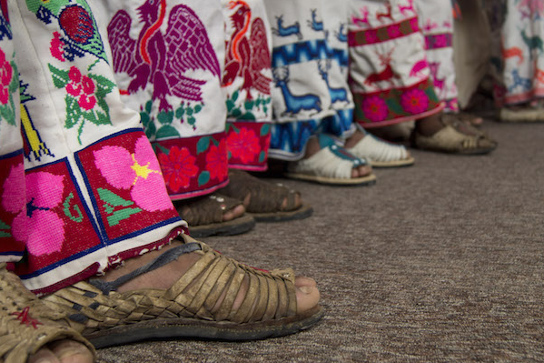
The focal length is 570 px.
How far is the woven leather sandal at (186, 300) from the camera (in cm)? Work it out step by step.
Edges: (42, 298), (296, 286)
Actual size ≈ 26.1 cm
Size in pixels = √((296 − 42)² + (298 − 286)²) = 254 px
Depth = focal length × actual size / size in pixels = 570 × 26.1 / 254 = 58.6 cm
